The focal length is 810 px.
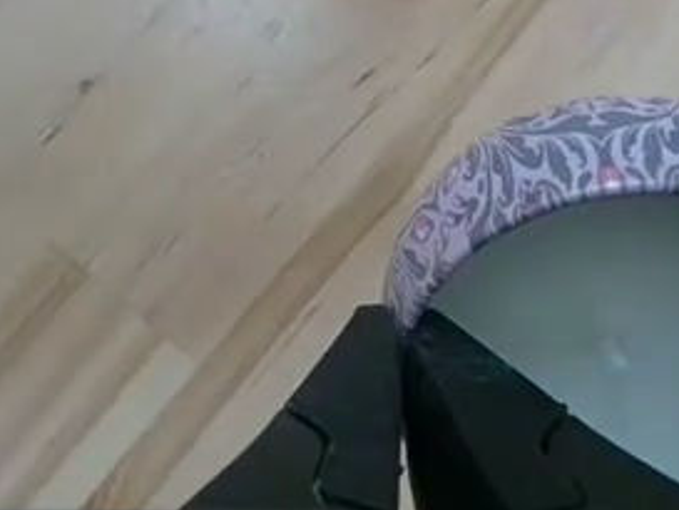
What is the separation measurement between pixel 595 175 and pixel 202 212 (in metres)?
0.099

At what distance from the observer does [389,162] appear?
188 millimetres

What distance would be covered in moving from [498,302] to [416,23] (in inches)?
3.84

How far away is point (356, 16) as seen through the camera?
18.1 cm

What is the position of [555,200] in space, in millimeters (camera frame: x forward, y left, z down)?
(95, -25, -7)

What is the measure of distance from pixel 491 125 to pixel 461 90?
0.012 meters

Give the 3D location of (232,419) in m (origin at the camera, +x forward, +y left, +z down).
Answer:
(0.182, 0.024, 0.037)

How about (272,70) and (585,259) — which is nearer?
(585,259)

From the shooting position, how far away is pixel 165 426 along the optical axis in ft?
0.581

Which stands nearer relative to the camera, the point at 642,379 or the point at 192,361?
the point at 642,379

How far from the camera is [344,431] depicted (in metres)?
0.071

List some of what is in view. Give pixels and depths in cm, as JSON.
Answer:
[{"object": "small patterned candle tin", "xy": [640, 297], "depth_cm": 11.0}]

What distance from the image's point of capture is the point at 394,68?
0.186 meters

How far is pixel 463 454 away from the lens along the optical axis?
0.232ft

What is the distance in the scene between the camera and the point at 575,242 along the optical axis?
0.107 metres

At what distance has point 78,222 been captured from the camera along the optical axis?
6.51 inches

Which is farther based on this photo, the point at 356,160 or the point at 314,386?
the point at 356,160

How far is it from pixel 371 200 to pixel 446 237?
0.288 ft
